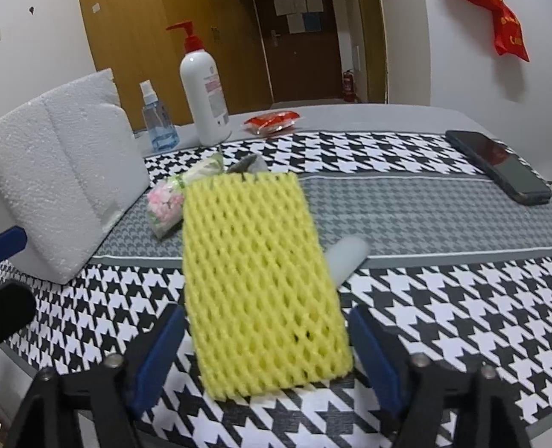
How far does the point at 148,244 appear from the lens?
212 millimetres

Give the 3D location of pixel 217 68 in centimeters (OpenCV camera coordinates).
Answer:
(-42.9, -119.9, 171.0)

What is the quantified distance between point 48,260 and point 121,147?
0.147 meters

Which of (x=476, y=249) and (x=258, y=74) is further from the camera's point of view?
(x=258, y=74)

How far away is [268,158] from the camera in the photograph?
306 mm

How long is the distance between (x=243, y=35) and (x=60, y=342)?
3032 millimetres

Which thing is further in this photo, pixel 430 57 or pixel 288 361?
pixel 430 57

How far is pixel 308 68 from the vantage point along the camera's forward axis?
128.36 inches

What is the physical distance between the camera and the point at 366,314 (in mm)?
100

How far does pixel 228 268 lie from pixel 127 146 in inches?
9.13

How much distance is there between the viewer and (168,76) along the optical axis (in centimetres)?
121.9

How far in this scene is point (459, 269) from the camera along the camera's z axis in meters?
0.141

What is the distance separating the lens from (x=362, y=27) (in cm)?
198.1

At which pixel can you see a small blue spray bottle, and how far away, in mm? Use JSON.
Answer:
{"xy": [157, 120], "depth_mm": 386}

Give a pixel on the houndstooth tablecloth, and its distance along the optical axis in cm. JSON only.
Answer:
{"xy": [458, 332], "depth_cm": 11.0}

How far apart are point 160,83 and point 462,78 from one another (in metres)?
1.618

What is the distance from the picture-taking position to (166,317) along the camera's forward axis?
3.70 inches

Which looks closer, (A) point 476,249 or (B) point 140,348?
(B) point 140,348

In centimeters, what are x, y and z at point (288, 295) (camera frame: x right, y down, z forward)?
(0.6, 3.2, 11.3)

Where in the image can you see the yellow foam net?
(261,285)
